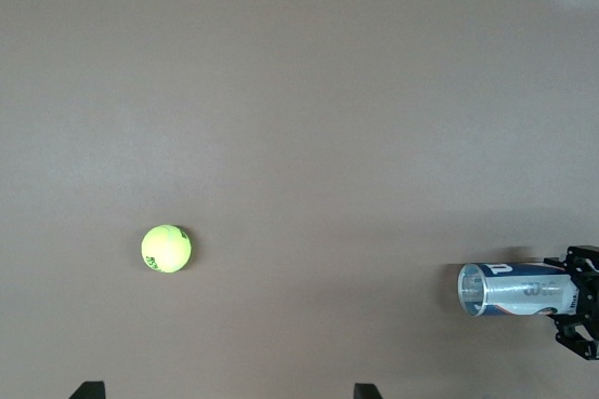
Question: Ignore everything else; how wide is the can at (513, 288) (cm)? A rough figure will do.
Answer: about 7cm

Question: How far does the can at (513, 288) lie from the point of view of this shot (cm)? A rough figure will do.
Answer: about 54cm

